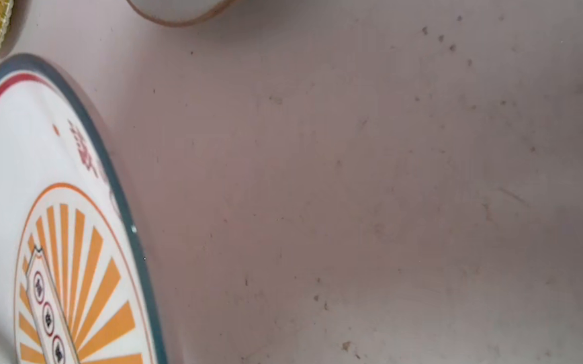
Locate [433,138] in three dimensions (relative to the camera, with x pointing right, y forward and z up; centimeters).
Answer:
(4.4, 16.6, 1.3)

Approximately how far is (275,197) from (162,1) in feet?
0.38

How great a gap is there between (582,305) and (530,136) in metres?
0.04

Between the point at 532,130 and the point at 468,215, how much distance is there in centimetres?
2.8

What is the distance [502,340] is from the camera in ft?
0.50

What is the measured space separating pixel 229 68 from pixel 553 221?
0.470 ft

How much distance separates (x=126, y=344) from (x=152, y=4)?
173mm

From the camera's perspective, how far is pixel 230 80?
8.78 inches

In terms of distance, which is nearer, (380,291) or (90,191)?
(90,191)

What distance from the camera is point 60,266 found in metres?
0.15

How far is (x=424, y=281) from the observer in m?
0.17

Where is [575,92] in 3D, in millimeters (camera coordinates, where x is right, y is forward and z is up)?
(73, 145, 22)

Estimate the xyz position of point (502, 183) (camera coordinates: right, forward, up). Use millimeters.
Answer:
(60, 154, -1)

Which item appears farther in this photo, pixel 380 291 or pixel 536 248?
pixel 380 291

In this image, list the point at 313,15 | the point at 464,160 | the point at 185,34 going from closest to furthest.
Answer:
the point at 464,160, the point at 313,15, the point at 185,34

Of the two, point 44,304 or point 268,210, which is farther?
point 268,210

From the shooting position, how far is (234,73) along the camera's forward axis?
0.22 meters

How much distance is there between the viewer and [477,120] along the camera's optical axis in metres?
0.16

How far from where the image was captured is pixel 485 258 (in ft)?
0.51

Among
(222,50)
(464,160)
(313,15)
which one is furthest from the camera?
(222,50)

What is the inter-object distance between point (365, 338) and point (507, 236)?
0.193ft

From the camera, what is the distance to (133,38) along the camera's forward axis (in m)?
0.28

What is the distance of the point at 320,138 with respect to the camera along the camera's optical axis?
192mm
